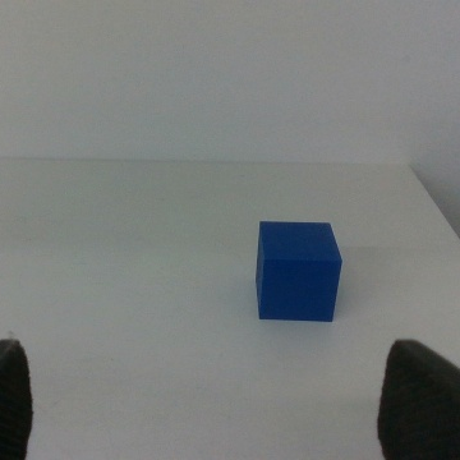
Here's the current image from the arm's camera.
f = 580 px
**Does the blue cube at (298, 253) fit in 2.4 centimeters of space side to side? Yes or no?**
no

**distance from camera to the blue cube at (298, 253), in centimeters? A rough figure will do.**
37

